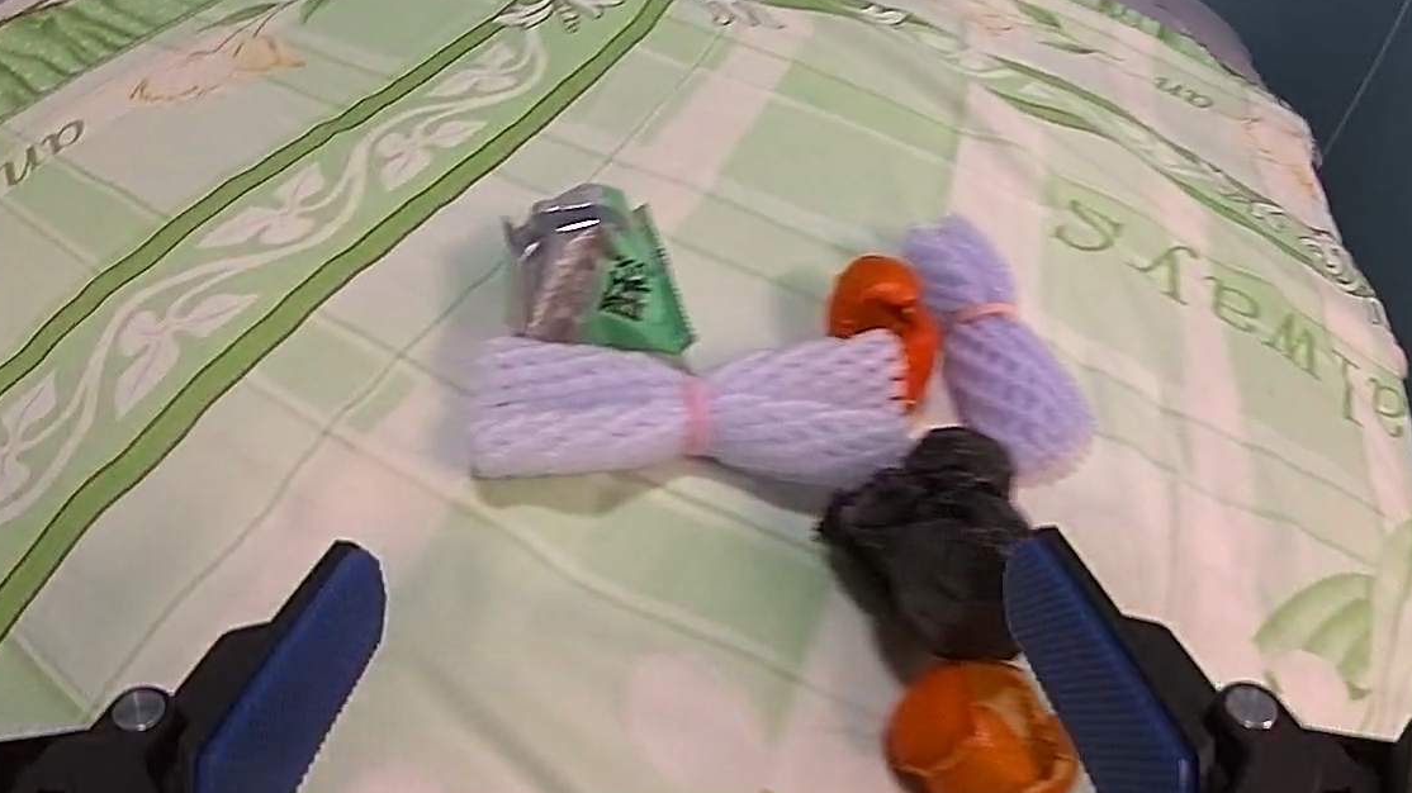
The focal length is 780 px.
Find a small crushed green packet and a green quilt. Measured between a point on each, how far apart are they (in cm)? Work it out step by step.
Small crushed green packet: at (591, 280), depth ≈ 28.8 cm
Green quilt: at (126, 303), depth ≈ 26.5 cm
Difference in the image plane ≈ 20.1 cm
Depth difference = 28.8 − 26.5 = 2.3 cm
Total distance = √(difference in the image plane² + depth difference²) = √(20.1² + 2.3²) = 20.2 cm
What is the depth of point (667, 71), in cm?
47.5
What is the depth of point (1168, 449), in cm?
32.6
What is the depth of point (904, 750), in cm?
19.2
